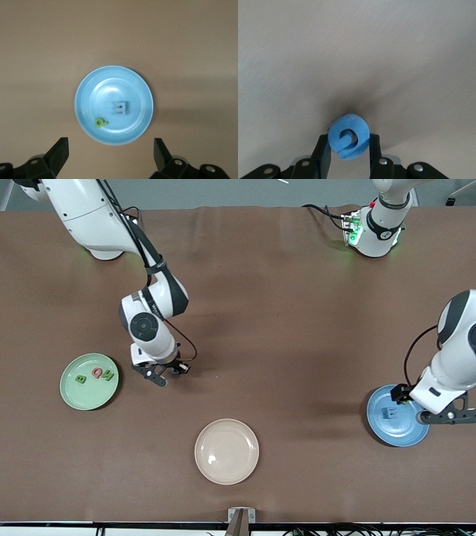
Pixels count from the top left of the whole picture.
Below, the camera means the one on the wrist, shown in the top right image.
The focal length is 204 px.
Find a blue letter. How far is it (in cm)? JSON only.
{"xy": [349, 136], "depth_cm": 14.6}
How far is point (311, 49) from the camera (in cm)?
15.2
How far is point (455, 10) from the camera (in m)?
0.149
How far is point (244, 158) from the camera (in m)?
0.166
